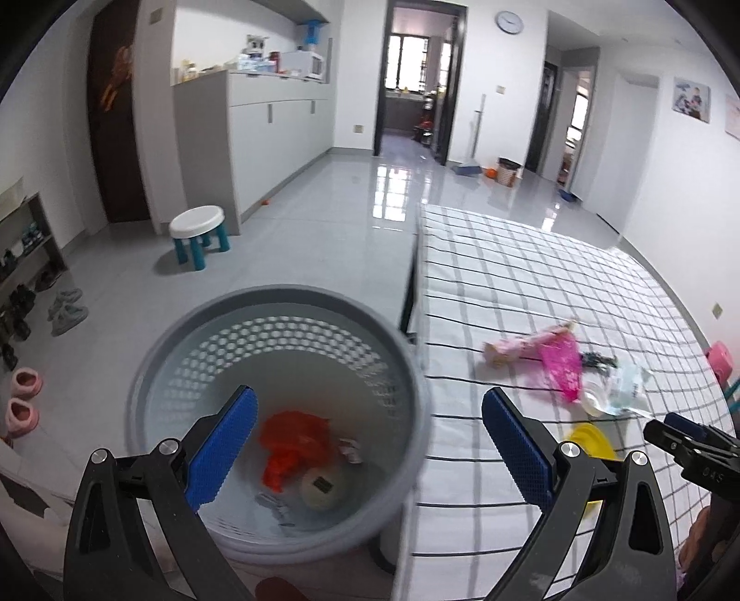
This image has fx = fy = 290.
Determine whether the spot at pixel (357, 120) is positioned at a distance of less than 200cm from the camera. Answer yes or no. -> No
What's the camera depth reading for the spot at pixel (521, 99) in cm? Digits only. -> 211
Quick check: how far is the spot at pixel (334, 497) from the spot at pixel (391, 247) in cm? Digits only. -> 117
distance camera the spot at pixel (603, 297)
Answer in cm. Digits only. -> 39
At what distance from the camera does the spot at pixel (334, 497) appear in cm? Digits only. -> 32
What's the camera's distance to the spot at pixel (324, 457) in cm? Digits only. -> 34
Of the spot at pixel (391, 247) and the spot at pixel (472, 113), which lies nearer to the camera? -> spot at pixel (391, 247)
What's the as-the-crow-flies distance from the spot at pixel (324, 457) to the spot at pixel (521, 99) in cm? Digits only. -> 348
